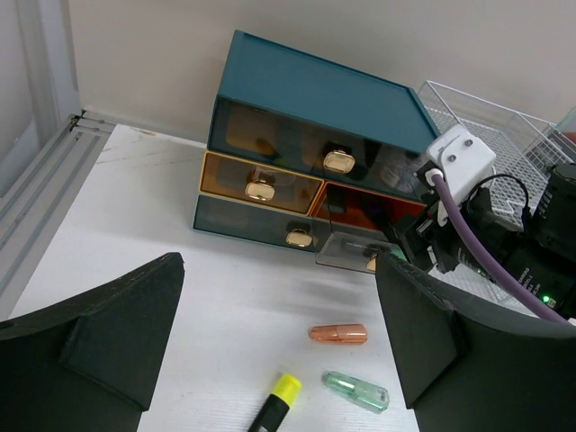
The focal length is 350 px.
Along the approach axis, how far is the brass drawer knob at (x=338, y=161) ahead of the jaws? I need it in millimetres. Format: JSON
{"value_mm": 261}

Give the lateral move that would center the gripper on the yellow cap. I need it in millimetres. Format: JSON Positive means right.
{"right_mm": 4}

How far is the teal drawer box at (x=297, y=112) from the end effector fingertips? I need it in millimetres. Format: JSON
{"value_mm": 315}

